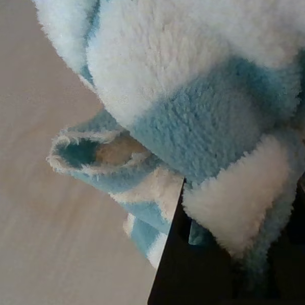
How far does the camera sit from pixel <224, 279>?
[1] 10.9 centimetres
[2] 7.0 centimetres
[2]
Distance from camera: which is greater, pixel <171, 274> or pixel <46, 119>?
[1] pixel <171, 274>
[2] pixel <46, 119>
[2]
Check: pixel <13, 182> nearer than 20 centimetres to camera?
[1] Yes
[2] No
[2]
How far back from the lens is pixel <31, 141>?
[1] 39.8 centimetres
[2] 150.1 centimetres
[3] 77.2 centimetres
[1]
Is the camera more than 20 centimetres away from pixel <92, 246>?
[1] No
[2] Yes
[2]
